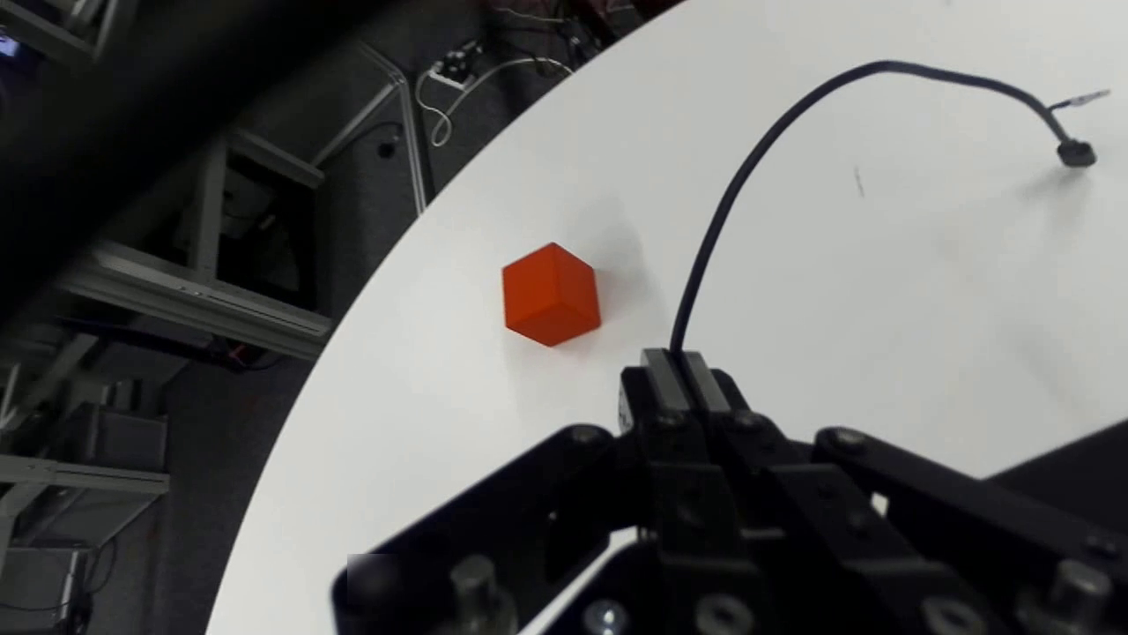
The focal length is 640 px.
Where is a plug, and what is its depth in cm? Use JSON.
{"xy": [1075, 153], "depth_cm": 30.8}
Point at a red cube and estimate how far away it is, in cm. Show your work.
Location: (551, 295)
Edge pixels: (542, 247), (556, 345)
Size in the image = √((556 − 542)² + (345 − 247)²) = 99 px
True size ≈ 7.4 cm
Depth = focal length × true size / size in the image = 640 × 7.4 / 99 = 47.8 cm
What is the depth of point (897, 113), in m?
0.375
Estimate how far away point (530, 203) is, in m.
0.578
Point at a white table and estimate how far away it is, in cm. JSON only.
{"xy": [397, 398], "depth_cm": 62.0}
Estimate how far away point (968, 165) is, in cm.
33.9
